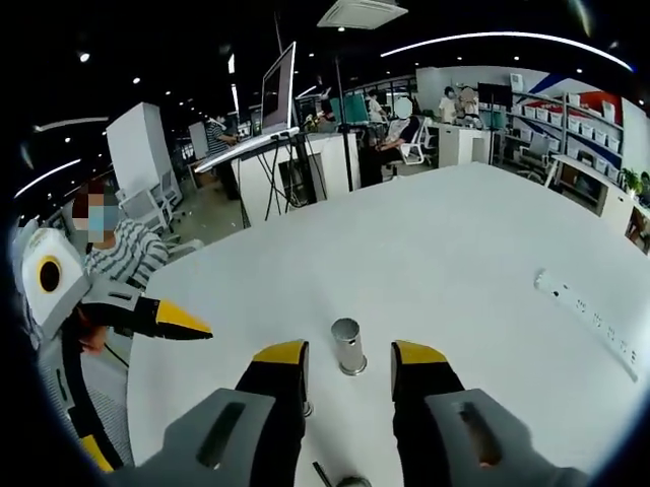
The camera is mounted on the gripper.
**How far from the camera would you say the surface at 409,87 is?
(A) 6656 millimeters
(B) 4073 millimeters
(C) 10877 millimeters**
(B)

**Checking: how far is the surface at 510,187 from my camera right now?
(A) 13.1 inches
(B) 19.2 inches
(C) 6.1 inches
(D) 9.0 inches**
(B)

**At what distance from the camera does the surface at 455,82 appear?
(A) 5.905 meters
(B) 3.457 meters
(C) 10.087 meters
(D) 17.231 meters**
(B)

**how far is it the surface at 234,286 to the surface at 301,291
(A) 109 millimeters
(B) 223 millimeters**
(A)

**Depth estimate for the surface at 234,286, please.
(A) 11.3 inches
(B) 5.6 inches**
(A)

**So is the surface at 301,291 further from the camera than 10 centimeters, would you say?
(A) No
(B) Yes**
(B)

